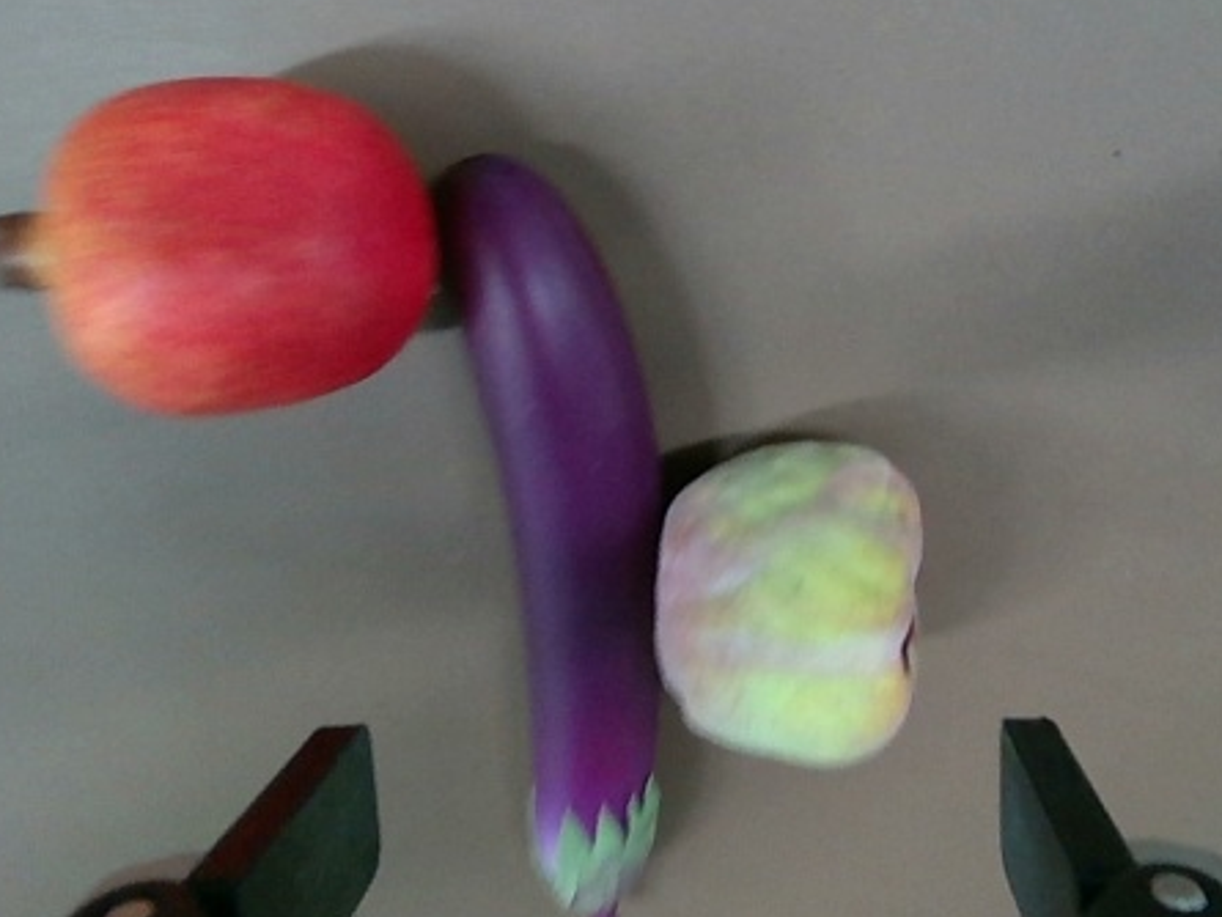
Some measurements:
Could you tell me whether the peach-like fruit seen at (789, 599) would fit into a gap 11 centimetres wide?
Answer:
yes
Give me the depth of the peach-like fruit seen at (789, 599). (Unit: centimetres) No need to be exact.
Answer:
24 centimetres
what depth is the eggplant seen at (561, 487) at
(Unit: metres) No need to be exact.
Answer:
0.26 metres
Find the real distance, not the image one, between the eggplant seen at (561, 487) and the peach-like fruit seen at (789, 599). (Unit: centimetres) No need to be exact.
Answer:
6 centimetres
